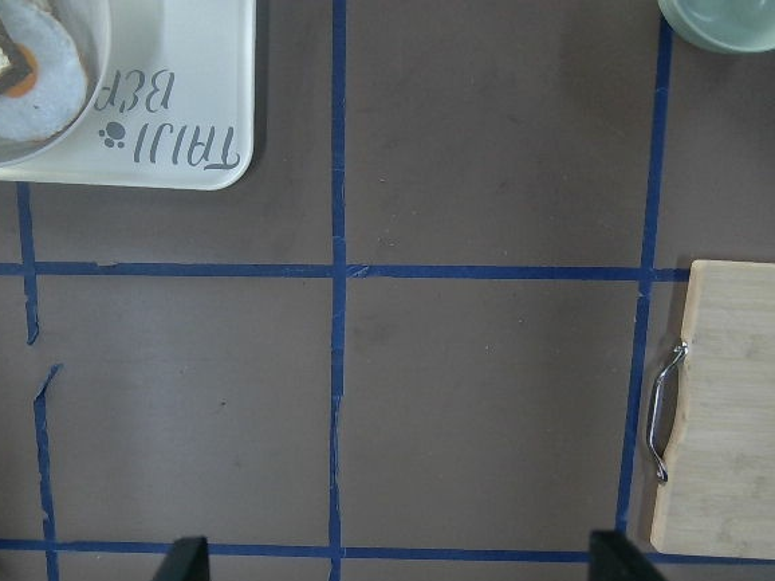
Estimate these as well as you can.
1. From the tips of the fingers, how far forward along the approach axis is the fried egg at (x=46, y=101), in inches? Tell me briefly.
12.5 in along the approach axis.
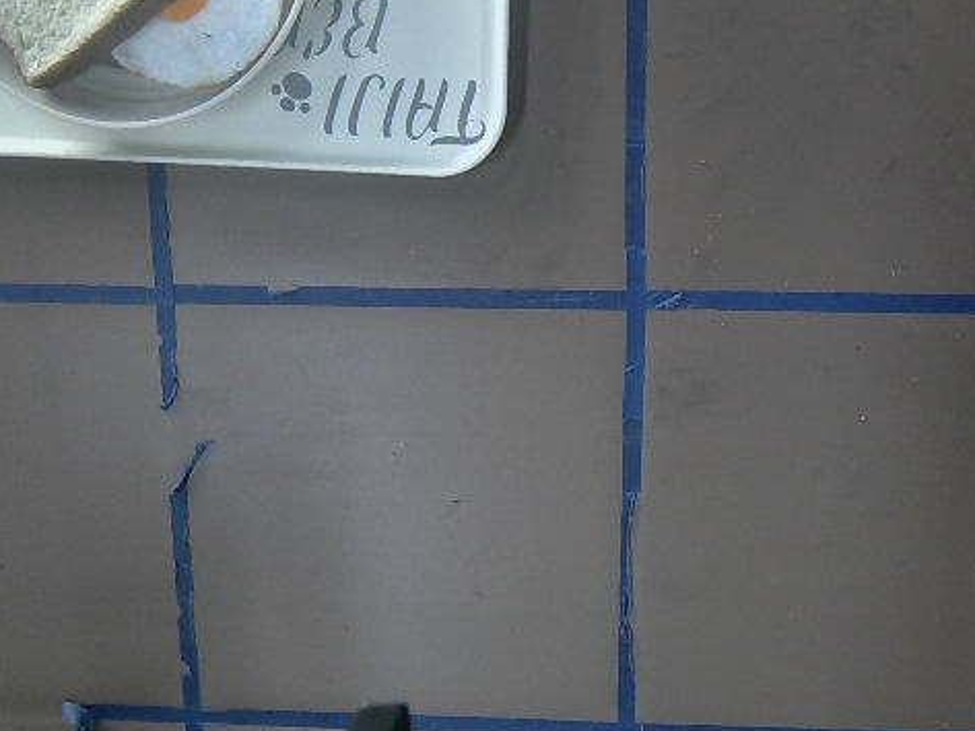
2. From the tips of the fingers, how far forward along the approach axis is the fried egg at (x=217, y=29), in inches? Tell me briefly.
13.0 in along the approach axis.
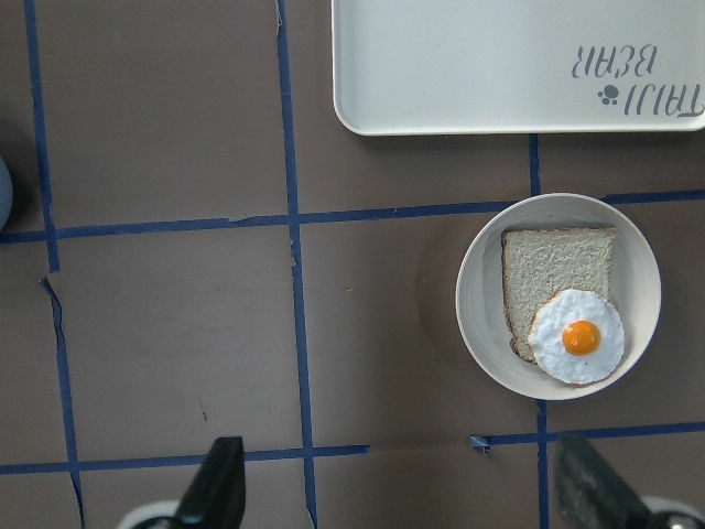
3. From the tips of the fingers, how far forward along the approach axis is the fried egg at (x=576, y=333), in inches? Tell me briefly.
12.7 in along the approach axis.
